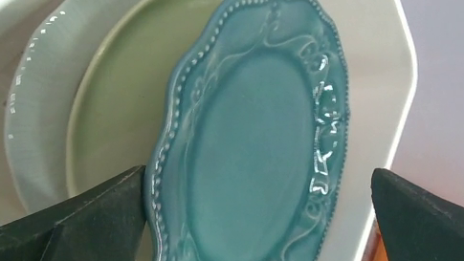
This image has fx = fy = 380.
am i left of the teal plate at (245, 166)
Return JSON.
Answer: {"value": false}
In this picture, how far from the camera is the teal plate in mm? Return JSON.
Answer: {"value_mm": 224}
